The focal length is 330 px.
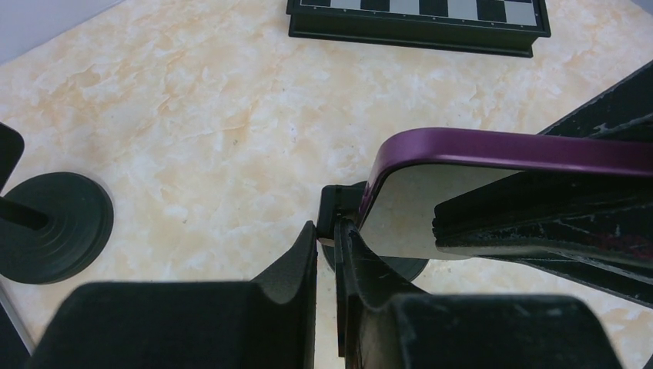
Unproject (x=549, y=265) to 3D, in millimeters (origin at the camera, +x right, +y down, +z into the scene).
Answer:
(73, 27, 110)

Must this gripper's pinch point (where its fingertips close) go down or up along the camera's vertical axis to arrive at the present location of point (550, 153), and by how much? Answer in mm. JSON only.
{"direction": "up", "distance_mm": 25}

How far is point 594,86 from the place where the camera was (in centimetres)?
41.7

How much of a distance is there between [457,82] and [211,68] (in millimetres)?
303

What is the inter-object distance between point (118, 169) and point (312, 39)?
275 millimetres

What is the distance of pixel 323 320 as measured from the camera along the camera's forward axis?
0.316 meters

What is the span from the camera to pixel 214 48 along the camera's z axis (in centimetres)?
41.5

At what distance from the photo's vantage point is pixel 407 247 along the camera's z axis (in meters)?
0.164

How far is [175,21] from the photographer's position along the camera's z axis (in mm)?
427

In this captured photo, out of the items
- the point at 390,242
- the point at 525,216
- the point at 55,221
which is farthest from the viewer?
the point at 55,221

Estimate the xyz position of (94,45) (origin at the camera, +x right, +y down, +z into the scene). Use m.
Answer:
(-0.296, -0.173, 0.410)

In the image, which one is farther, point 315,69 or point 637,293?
point 315,69

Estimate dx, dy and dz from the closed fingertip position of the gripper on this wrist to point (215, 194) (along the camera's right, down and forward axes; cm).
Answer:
(-12.3, -0.9, 20.4)

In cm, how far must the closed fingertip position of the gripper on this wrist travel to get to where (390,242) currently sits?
2.9

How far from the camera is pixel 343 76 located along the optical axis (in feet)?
1.338

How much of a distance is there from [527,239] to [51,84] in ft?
1.660

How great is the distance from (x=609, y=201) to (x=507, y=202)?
0.88 inches

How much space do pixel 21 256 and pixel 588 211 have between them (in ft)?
1.393

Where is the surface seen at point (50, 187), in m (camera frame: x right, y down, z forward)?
(-0.283, 0.003, 0.331)

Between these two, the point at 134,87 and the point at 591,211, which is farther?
the point at 134,87

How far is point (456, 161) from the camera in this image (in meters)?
0.065

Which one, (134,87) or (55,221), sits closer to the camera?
(55,221)

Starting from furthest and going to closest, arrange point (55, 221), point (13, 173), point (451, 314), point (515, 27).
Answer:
1. point (515, 27)
2. point (13, 173)
3. point (55, 221)
4. point (451, 314)

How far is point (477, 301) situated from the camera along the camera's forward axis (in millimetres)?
33

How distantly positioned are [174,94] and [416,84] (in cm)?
29.2

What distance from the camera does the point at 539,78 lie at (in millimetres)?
418

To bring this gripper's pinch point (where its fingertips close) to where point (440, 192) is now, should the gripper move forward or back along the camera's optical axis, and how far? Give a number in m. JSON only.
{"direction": "back", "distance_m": 0.063}
